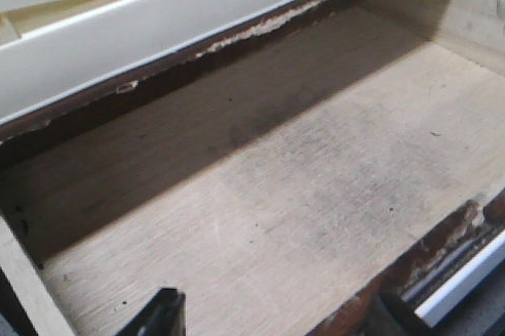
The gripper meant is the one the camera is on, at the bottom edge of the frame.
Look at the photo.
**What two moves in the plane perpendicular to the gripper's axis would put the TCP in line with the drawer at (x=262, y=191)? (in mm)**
Left 5 mm and down 31 mm

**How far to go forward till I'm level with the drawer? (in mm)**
Approx. 163 mm

